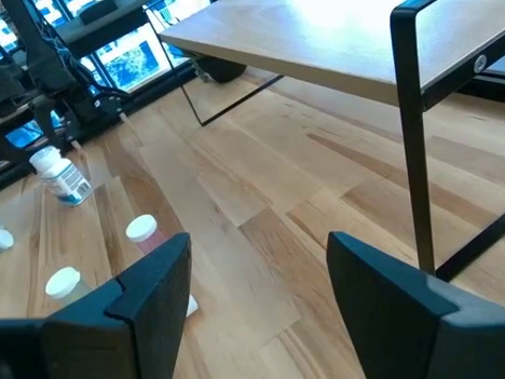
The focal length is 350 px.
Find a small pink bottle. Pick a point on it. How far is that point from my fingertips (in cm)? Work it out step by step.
Where the fingertips would meet: pixel (265, 245), depth ≈ 10.9 cm
Small pink bottle: pixel (144, 234), depth ≈ 29.2 cm
Forward = object depth − fingertip depth = 29.2 − 10.9 = 18.3 cm
Right of the fingertips ≈ -8.4 cm
Down from the fingertips ≈ 2.2 cm
Straight-line distance = √(forward² + right² + down²) = √(18.3² + (-8.4)² + 2.2²) = 20.3 cm
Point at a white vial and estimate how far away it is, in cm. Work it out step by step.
Location: (63, 178)
Opposite edges: (36, 152), (83, 199)
Apparent size = √((83 − 36)² + (199 − 152)²) = 66 px
Physical size ≈ 9.3 cm
Depth = focal length × physical size ÷ apparent size = 350 × 9.3 ÷ 66 = 49.3 cm
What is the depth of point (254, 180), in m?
0.40
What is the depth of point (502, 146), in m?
0.30
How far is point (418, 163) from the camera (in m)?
0.16
